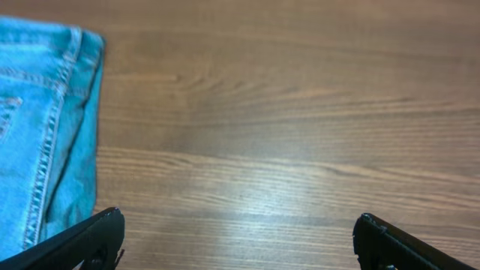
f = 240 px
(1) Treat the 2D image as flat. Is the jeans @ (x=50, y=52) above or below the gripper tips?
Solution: above
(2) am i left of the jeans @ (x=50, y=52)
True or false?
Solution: false
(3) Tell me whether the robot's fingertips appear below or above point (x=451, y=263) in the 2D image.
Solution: above
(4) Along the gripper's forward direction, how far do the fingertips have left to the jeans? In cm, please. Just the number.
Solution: 24.2
